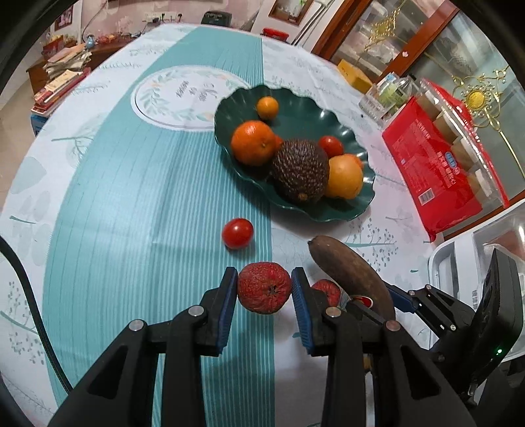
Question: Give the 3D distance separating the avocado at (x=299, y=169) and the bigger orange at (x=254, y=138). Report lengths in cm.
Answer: approximately 5.1 cm

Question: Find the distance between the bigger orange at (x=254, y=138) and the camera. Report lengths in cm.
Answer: approximately 17.8 cm

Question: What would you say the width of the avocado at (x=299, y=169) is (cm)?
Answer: approximately 5.8 cm

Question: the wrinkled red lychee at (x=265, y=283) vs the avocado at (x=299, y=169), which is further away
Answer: the avocado

